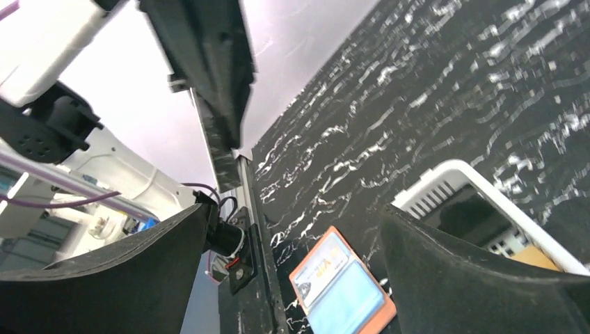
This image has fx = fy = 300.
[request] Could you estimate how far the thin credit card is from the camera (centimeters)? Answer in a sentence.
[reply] It's 40.6cm away.
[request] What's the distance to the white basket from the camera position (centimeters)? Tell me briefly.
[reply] Around 30.8cm.
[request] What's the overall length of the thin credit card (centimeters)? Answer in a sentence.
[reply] That's around 9.3cm.
